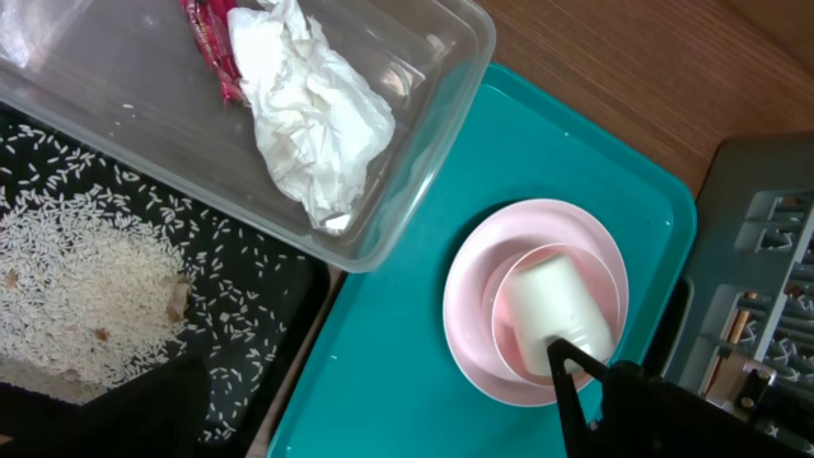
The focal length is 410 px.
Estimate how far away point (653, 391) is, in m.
0.077
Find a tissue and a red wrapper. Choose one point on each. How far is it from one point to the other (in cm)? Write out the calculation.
Tissue: pixel (323, 118), depth: about 30.0 cm
Red wrapper: pixel (207, 32), depth: about 27.3 cm
Difference across the image: about 8.8 cm
Depth difference = 30.0 - 27.3 = 2.7 cm
Distance = sqrt(difference across the image^2 + depth difference^2) = sqrt(8.8^2 + 2.7^2) = 9.2 cm
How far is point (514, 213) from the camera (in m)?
0.368
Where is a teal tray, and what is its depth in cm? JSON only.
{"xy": [386, 401], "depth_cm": 35.9}
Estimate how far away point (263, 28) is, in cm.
27.6
